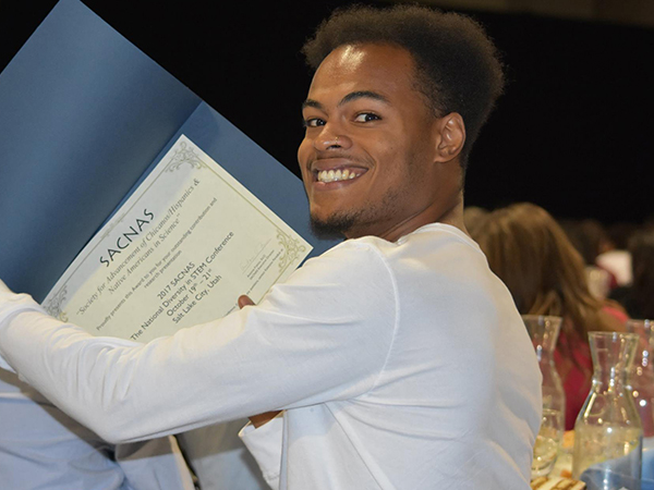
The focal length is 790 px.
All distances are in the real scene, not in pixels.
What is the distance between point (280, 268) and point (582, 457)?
68 centimetres

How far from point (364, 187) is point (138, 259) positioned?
1.40 ft

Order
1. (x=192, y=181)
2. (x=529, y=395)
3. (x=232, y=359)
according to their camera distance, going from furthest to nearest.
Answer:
(x=192, y=181), (x=529, y=395), (x=232, y=359)

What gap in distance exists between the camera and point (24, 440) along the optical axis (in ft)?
4.63

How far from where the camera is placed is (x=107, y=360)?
1.02 meters

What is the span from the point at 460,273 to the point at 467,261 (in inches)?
1.8

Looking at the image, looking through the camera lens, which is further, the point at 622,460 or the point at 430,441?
the point at 622,460

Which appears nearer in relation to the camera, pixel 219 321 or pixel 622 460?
pixel 219 321

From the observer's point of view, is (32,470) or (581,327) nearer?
(32,470)

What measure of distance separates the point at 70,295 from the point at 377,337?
2.04 feet

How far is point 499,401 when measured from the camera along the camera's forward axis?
1.08 metres

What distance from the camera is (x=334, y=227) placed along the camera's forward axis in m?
1.23

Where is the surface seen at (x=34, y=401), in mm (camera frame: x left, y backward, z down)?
(534, -1436, 285)

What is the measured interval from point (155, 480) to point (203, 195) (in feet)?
1.80

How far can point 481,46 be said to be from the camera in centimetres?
133

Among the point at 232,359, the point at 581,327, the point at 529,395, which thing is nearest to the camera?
the point at 232,359

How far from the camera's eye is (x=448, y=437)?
1020 millimetres

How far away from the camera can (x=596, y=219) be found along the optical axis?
10.8 metres

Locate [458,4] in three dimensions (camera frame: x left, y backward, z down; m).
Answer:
(-1.55, -9.42, -2.84)

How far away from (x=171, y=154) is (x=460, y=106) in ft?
1.68

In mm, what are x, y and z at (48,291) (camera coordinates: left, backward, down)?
(480, -1358, 80)

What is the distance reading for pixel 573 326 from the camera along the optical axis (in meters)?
2.46

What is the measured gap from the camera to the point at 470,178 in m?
10.2
